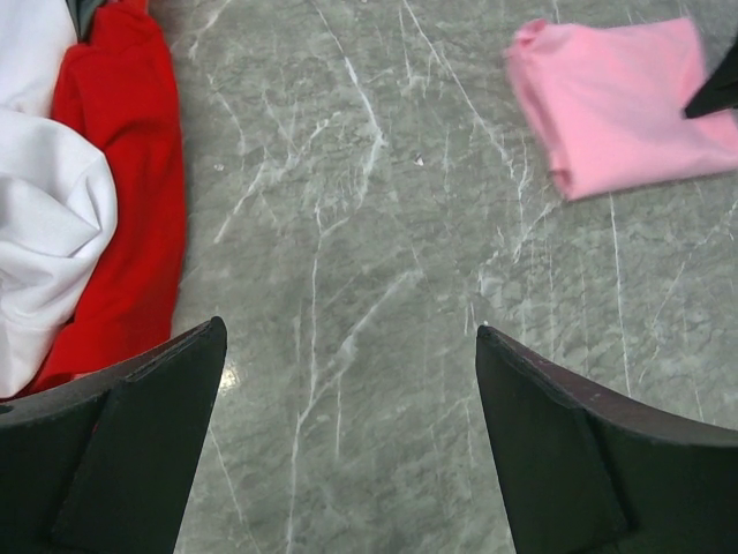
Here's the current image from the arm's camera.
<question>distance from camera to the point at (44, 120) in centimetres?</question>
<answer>23.8</answer>
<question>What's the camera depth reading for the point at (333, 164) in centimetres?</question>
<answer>39.6</answer>
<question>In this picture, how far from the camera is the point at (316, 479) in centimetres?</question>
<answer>31.3</answer>
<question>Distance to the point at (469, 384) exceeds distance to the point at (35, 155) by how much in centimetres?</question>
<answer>13.0</answer>
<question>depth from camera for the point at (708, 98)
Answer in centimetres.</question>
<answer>50.8</answer>
